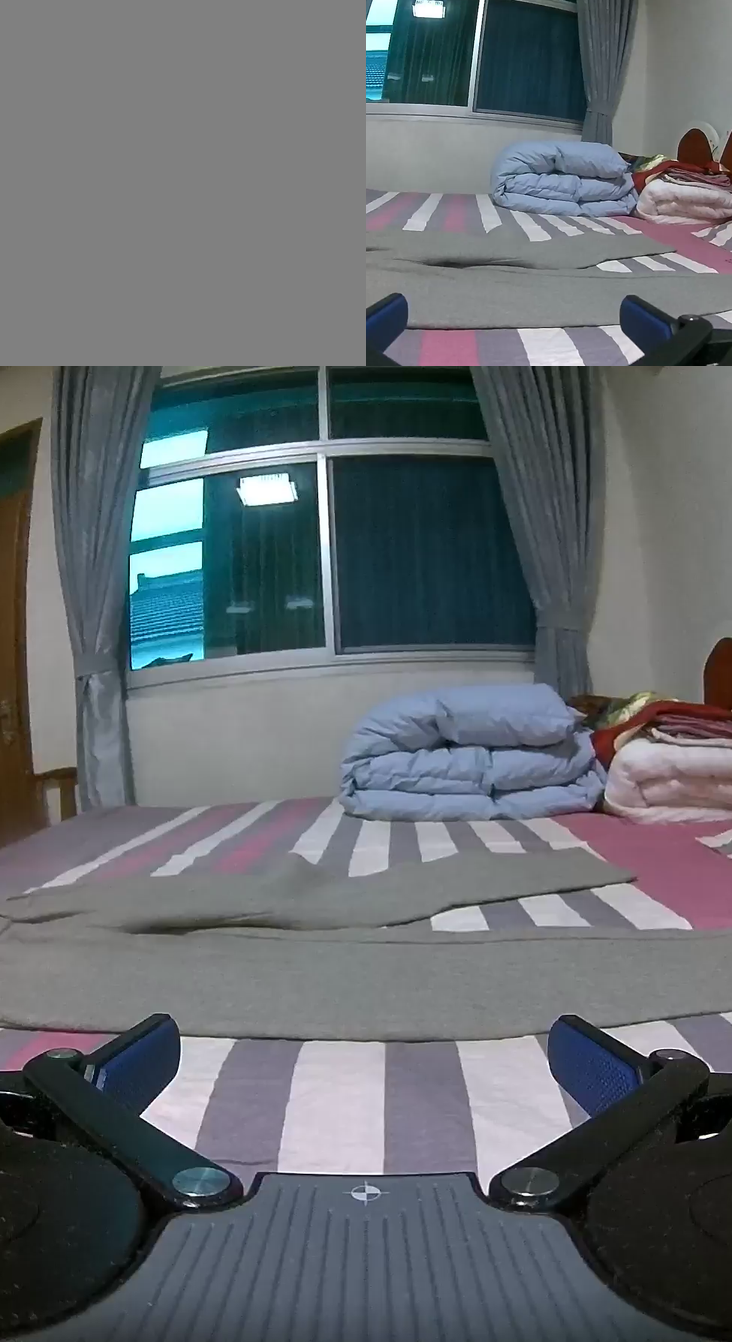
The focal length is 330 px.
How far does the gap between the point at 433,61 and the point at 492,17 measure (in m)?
0.497

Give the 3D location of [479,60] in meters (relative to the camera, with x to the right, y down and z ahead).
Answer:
(-0.427, -0.794, 1.950)

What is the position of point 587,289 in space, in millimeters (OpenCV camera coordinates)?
(62, 164, 486)

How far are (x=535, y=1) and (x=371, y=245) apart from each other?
2.037m

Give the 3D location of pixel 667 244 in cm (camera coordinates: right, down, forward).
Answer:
(32.9, 16.1, 84.4)

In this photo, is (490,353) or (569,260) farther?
(569,260)

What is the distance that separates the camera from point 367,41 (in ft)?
5.612

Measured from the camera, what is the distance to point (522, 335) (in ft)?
1.066

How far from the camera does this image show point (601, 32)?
2.013 meters

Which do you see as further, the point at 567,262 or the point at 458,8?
the point at 458,8

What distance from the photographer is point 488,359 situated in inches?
10.61

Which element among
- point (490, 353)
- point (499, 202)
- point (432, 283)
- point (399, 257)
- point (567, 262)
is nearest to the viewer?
point (490, 353)

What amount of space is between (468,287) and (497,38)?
1.910m

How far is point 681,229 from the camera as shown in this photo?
106.7cm

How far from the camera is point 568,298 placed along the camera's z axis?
1.462 ft

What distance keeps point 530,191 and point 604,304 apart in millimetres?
725

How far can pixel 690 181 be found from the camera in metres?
1.222

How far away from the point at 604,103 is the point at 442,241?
169.4 centimetres

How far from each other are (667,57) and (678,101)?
0.356 m

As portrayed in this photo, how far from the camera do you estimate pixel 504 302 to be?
0.401m

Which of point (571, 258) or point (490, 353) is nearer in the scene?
point (490, 353)

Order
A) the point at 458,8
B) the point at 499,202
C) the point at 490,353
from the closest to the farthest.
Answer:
the point at 490,353 → the point at 499,202 → the point at 458,8

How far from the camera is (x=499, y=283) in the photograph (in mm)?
464
